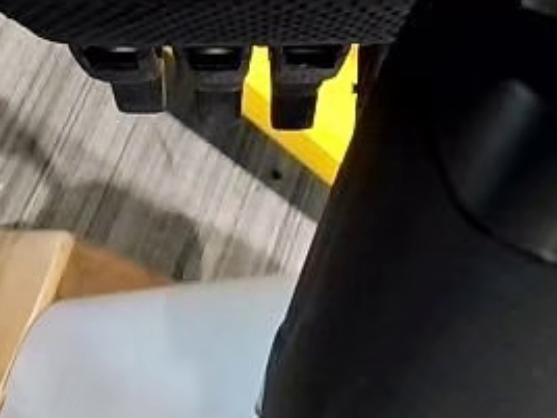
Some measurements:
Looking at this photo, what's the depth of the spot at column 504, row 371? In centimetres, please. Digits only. 7.2
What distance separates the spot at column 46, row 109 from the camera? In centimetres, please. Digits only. 63.2
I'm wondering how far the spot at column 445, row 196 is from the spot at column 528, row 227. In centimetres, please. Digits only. 0.8
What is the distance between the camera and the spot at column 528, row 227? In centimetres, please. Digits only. 6.4
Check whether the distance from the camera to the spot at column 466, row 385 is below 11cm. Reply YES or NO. YES.
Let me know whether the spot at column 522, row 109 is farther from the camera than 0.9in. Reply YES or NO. YES.
